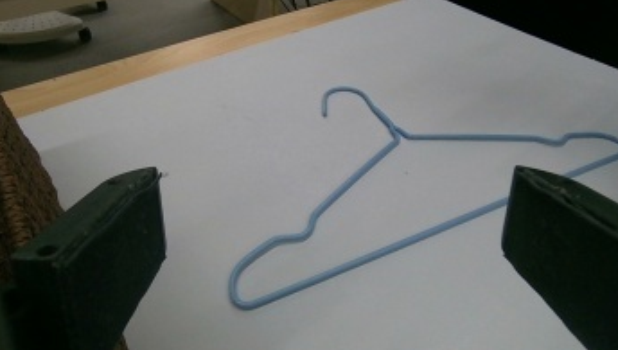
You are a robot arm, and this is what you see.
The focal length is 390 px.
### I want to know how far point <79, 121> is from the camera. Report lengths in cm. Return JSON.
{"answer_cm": 36.2}

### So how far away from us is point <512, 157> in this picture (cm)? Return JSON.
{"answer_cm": 36.5}

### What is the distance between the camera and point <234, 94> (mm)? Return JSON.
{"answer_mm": 408}

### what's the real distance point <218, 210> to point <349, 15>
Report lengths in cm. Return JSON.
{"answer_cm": 42.5}

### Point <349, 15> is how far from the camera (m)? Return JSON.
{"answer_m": 0.595}

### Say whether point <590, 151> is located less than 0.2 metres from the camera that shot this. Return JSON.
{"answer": false}

